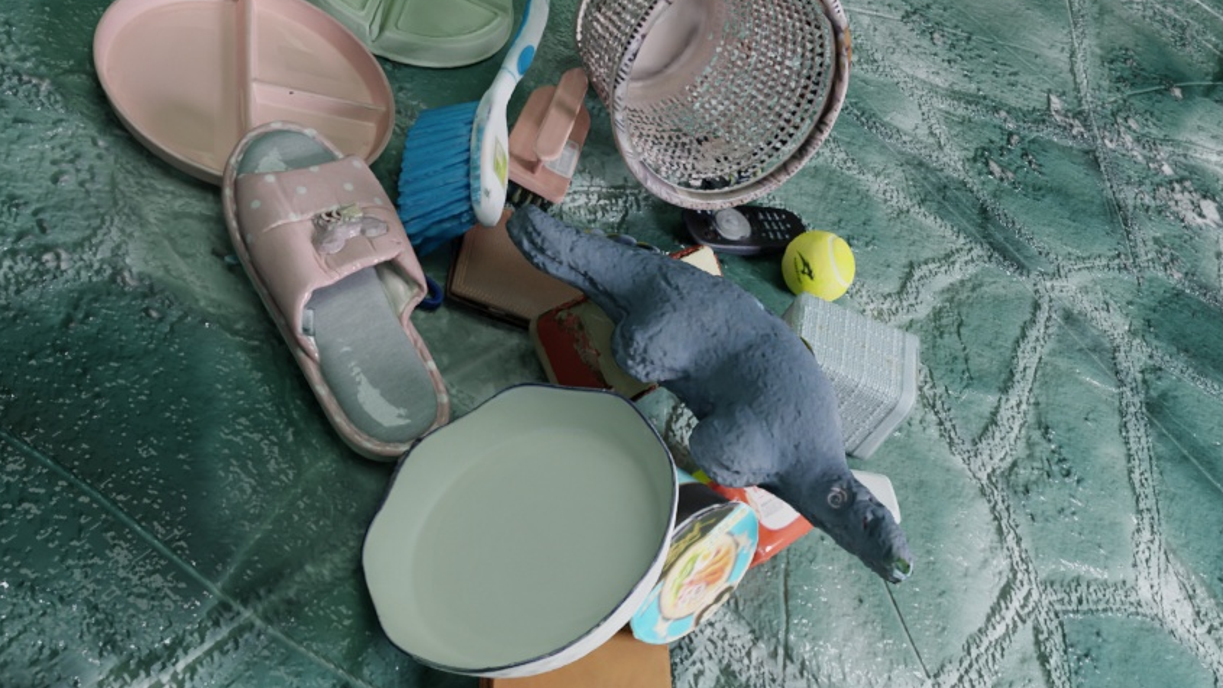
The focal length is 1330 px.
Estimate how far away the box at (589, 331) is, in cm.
102.2
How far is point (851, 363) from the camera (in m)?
1.058
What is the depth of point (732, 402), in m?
0.870
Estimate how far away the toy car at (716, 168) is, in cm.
124.6
